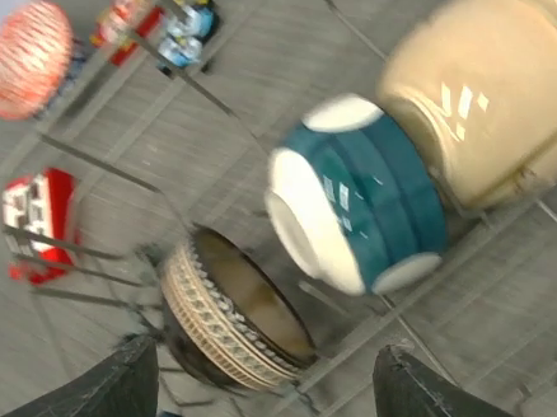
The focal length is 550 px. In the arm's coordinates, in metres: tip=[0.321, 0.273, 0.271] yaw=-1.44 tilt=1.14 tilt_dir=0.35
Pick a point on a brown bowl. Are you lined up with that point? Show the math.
Brown bowl: at (239, 323)
Where the gripper would land, going straight down: (431, 384)
Error right in the image ≈ -0.074 m
Error up in the image ≈ 0.029 m
Image right, in the arm's axes = (cos(yaw), sin(yaw)) = (cos(-1.44), sin(-1.44)) = (0.130, -0.991)
Image up, in the arm's axes = (-sin(yaw), cos(yaw)) = (0.991, 0.130)
Move = error right · image right + error up · image up = -0.074 · (0.130, -0.991) + 0.029 · (0.991, 0.130) = (0.019, 0.077) m
New position = tip + move = (0.321, 0.273) + (0.019, 0.077) = (0.340, 0.350) m
Distance to move = √(0.019² + 0.077²) = 0.079 m
Lined up (within 0.02 m)? 0.079 ≥ 0.02, so no
